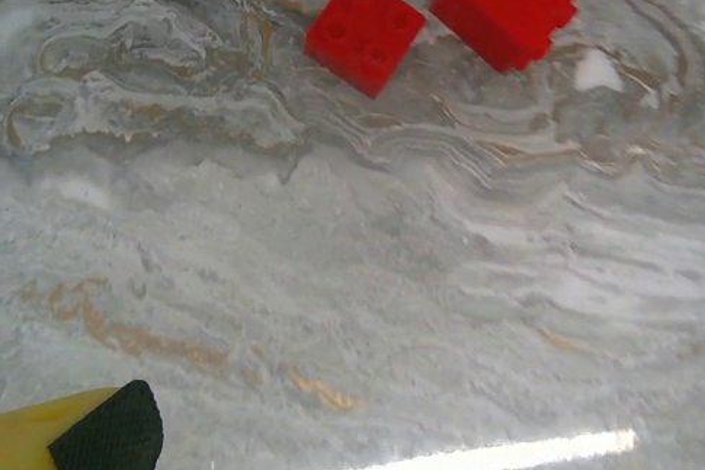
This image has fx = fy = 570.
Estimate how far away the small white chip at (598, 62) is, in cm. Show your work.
Real size ≈ 1.6 cm
Opposite edges: (598, 48), (598, 86)
Size in pixels = 86 - 48 = 38 px
Distance = focal length × real size / size in pixels = 570 × 1.6 / 38 = 24.0 cm
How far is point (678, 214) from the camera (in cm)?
24.6
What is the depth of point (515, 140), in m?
0.23
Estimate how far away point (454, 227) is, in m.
0.23
